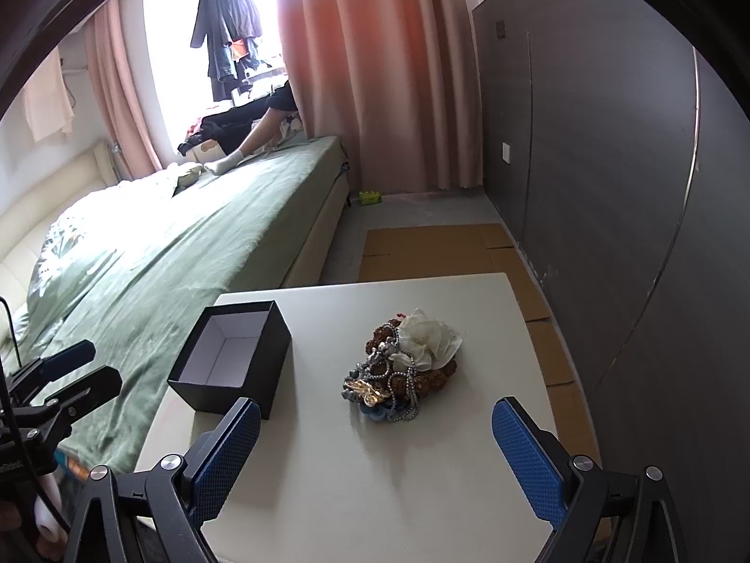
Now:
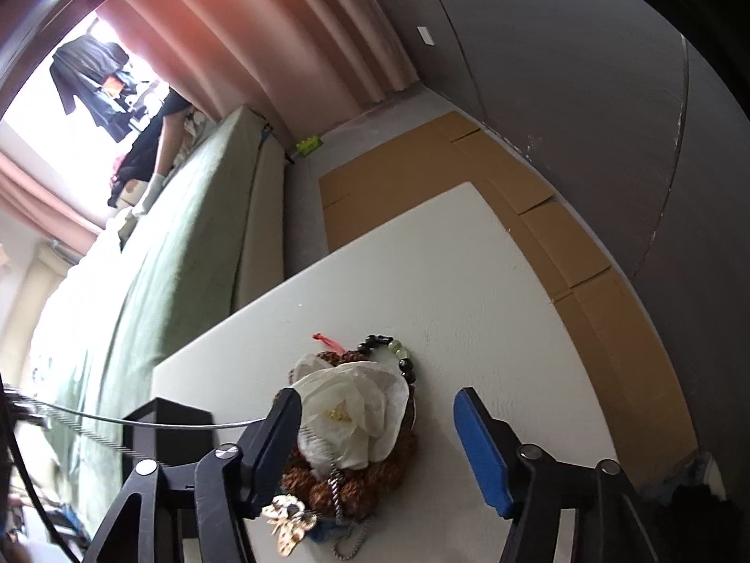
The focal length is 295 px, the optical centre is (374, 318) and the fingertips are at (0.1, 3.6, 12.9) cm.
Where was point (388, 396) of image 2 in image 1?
[452, 341]
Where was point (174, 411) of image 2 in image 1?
[275, 320]
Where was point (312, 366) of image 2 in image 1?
[412, 318]
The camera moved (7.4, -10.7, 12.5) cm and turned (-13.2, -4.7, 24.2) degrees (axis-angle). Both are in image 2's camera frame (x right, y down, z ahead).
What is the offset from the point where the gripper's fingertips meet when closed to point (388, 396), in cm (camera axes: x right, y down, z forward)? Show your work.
Same point in image 1: (452, 341)
Lens distortion: small
Corrected for the turn = (452, 341) rotated by (13.2, 4.7, -24.2) degrees = (468, 233)
Shift in y = 233 - 396 = -163 px
Pixels from centre = 233 - 318 = -85 px
Depth = (focal length * move down - pixels from centre * move ahead) / shift = (295 * (-10.7) - (-85) * 12.5) / (-163) = (-3156.5 - (-1062.5)) / (-163) = -2094 / (-163) = 12.8 cm
Right of the camera = (x - centre x) * depth / focal length = (388 - 374) * 12.8 / 295 = 0.6 cm
Down from the camera = (y - centre y) * depth / focal length = (396 - 318) * 12.8 / 295 = 3.4 cm
Offset = (right, down, depth) - fingertips = (0.6, 3.4, 12.8) - (0.1, 3.6, 12.9) = (0.5, -0.2, -0.1) cm
Is that point where the fingertips would close? yes
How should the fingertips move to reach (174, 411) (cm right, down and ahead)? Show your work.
Same point in image 1: (275, 320)
Lens distortion: too large to triangulate
Estimated depth ~ 18.8 cm
Right of the camera ~ -16.1 cm
Down from the camera ~ 7.5 cm
Offset = (right, down, depth) - fingertips = (-16.1, 7.5, 18.8) - (0.1, 3.6, 12.9) = (-16.2, 3.9, 5.9) cm
Is that point where the fingertips would close? no
